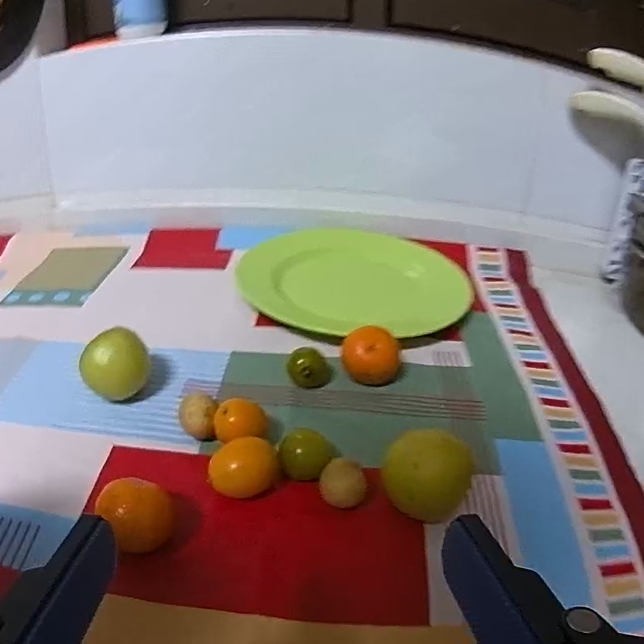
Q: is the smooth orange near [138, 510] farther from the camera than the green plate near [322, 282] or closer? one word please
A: Closer
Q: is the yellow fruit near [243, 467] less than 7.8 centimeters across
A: Yes
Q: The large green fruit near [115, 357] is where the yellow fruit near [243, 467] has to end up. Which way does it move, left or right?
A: Left
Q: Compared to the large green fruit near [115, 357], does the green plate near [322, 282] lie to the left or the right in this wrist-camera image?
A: Right
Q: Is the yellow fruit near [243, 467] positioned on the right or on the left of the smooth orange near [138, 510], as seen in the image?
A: Right
